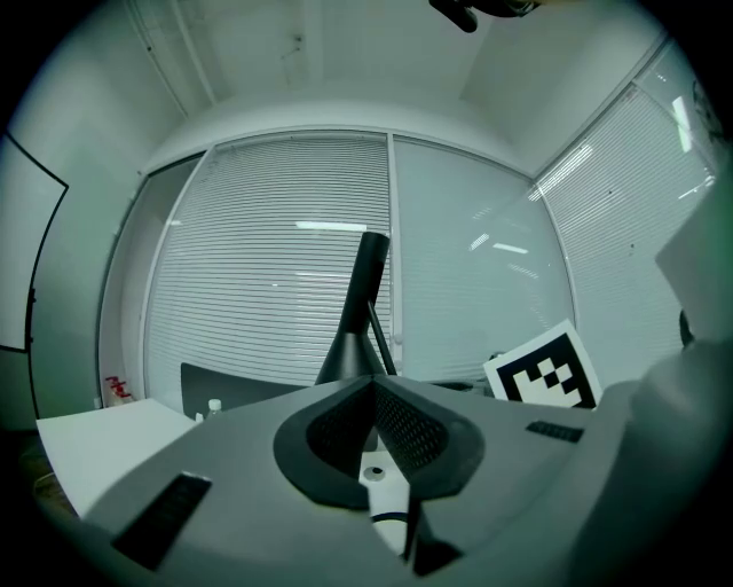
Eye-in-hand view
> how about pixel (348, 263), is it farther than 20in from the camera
yes
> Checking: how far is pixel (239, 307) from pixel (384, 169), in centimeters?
The distance is about 96.0cm.
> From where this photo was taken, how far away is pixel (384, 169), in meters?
It's 0.811m away.
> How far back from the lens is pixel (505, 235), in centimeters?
Depth: 78.9cm.
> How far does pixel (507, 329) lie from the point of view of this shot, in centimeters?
Estimated at 67.9cm.
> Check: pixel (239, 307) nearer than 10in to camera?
no
